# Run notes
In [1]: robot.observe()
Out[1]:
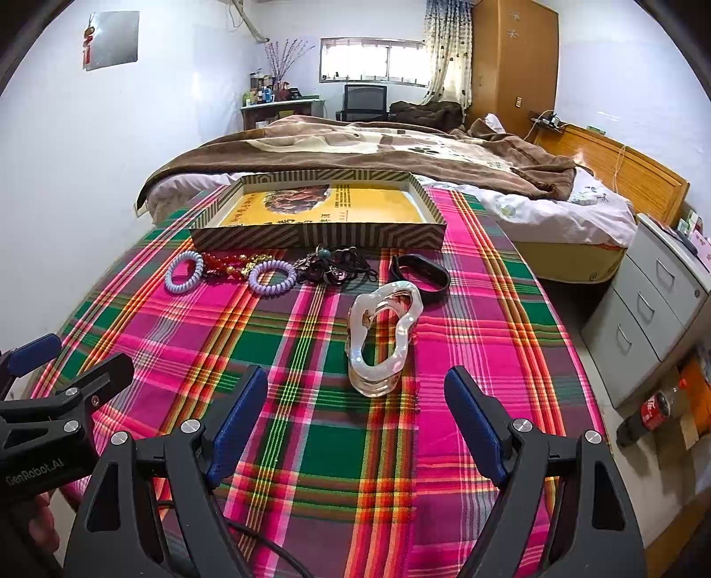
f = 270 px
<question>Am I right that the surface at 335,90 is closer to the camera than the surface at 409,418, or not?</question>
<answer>Nope</answer>
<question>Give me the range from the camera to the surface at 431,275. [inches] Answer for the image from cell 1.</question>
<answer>Roughly 10.9 inches</answer>
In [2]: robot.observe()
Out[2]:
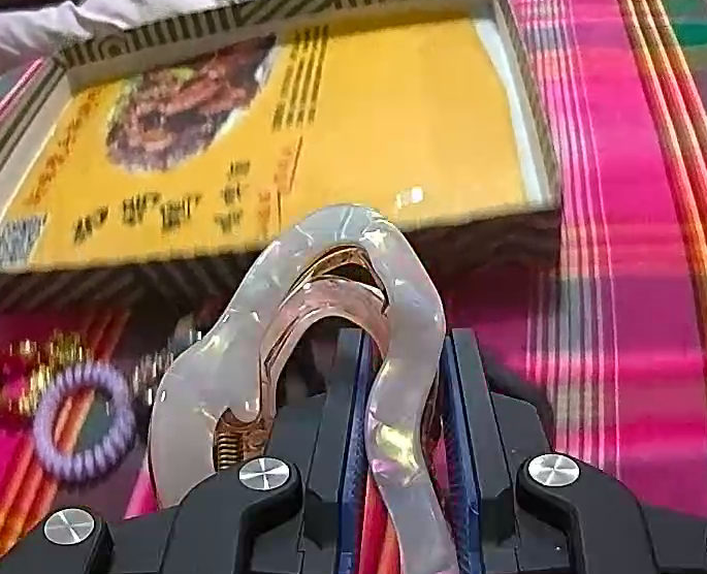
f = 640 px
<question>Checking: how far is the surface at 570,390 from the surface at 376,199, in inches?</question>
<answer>Roughly 5.0 inches</answer>
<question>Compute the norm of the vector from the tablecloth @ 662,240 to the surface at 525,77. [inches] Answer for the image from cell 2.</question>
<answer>Roughly 4.2 inches</answer>
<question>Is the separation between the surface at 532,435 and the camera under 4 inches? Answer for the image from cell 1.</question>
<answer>Yep</answer>
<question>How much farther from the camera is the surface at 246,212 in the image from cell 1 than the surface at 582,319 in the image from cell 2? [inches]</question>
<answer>6.8 inches</answer>
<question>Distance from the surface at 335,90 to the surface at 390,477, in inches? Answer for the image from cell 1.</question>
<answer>Roughly 121.2 inches</answer>
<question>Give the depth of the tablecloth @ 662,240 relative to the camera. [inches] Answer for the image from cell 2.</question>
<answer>Roughly 9.5 inches</answer>
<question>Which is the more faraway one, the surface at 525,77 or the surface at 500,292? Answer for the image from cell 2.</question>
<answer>The surface at 525,77</answer>
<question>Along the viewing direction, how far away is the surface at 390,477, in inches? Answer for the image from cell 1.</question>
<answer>Roughly 5.4 inches</answer>
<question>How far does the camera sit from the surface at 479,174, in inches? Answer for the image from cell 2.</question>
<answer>Roughly 11.3 inches</answer>
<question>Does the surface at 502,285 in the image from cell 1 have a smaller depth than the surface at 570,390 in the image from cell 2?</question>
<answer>Nope</answer>
